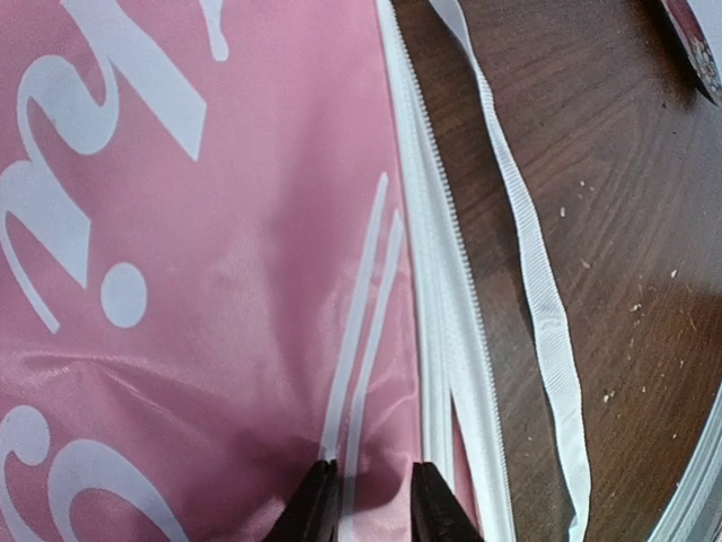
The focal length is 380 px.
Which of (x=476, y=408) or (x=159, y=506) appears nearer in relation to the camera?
(x=159, y=506)

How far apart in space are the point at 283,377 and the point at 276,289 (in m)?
0.02

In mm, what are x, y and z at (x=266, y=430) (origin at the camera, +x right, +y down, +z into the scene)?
(-25, 35, 83)

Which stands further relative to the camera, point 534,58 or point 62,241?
point 534,58

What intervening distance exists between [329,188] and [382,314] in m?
0.04

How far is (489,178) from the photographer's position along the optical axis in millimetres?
119

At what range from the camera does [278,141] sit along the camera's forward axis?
86 mm

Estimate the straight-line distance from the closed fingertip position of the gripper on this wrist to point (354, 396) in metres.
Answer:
0.02

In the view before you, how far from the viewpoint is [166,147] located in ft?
0.24

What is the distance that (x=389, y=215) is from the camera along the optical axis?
3.85 inches

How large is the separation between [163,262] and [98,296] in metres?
0.02

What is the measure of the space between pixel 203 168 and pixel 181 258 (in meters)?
0.02

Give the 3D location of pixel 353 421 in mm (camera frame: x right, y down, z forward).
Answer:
(-5, 36, 93)

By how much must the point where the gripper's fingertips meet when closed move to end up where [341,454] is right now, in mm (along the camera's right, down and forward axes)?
(-9, -8, -1)

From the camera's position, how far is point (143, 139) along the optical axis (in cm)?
7.1

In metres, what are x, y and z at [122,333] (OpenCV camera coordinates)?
(-0.052, 0.011, 0.068)

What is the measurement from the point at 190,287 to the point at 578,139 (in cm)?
16.0

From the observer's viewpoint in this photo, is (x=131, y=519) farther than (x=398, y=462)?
No

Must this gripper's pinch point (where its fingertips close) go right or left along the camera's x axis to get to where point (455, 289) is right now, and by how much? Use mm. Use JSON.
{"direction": "right", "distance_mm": 23}

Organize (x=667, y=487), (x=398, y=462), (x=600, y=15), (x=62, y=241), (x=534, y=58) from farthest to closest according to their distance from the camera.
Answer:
(x=667, y=487) → (x=600, y=15) → (x=534, y=58) → (x=398, y=462) → (x=62, y=241)

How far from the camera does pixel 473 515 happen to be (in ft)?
0.39

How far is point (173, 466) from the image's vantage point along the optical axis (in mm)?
70

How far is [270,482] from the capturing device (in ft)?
0.27

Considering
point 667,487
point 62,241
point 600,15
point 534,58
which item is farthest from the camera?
point 667,487

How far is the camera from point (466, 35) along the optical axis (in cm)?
11.8

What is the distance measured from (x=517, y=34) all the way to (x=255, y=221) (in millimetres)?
135

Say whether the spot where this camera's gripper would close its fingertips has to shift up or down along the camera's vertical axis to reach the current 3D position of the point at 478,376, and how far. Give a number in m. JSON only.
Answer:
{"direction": "up", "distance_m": 0.023}
